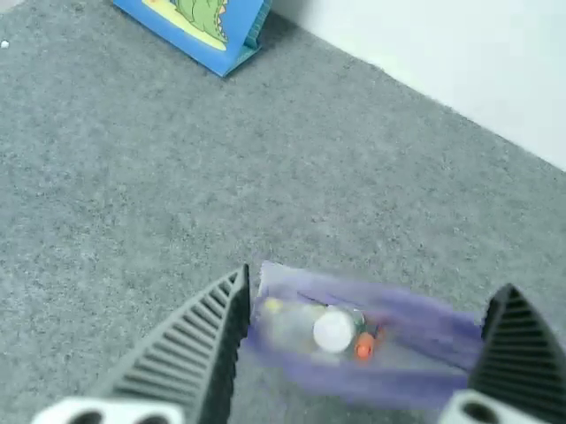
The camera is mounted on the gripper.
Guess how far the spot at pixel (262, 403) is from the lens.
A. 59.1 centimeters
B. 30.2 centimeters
B
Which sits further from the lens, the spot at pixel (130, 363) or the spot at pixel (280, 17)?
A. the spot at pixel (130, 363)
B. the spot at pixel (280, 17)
B
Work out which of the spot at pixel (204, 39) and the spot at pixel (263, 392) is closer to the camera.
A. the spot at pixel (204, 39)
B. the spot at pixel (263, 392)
B
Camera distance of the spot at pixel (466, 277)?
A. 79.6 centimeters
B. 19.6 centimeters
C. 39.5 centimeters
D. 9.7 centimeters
C
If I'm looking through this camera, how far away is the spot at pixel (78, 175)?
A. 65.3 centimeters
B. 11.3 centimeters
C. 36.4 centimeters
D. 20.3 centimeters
C
